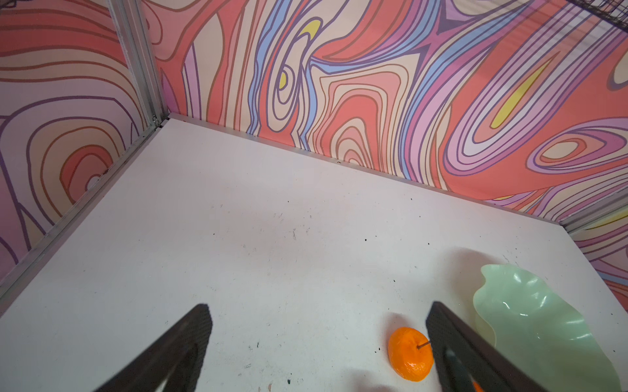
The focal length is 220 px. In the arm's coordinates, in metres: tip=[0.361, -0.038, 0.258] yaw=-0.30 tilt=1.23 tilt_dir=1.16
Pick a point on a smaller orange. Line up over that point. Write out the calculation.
Smaller orange: at (410, 357)
Spot straight below the gripper: (256, 378)
Error right in the picture ≈ 0.195 m
Error up in the picture ≈ 0.019 m
Picture right, in the arm's axes = (cos(yaw), sin(yaw)) = (cos(-0.30), sin(-0.30)) = (0.955, -0.296)
Picture up, in the arm's axes = (-sin(yaw), cos(yaw)) = (0.296, 0.955)
Move = error right × picture right + error up × picture up = 0.195 × (0.955, -0.296) + 0.019 × (0.296, 0.955) = (0.192, -0.040) m
Target = tip + move = (0.361, -0.038) + (0.192, -0.040) = (0.553, -0.078) m
Length of the move = √(0.192² + (-0.040)²) = 0.196 m
Lined up already (within 0.02 m)? 0.196 ≥ 0.02, so no
